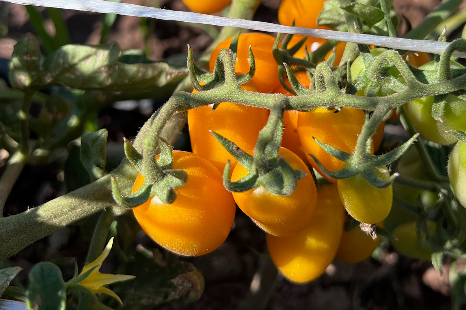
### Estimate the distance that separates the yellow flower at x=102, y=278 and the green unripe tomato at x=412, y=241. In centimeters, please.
They're about 11.7 centimeters apart.

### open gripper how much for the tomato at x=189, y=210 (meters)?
Maybe 0.029 meters.

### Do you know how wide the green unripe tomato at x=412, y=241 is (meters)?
About 0.017 meters across.

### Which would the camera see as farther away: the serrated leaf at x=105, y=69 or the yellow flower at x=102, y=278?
The serrated leaf is farther.

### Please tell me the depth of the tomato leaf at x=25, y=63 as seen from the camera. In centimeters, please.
It's roughly 23.3 centimeters from the lens.

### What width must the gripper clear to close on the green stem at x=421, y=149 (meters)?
Around 0.003 meters, I'd say.

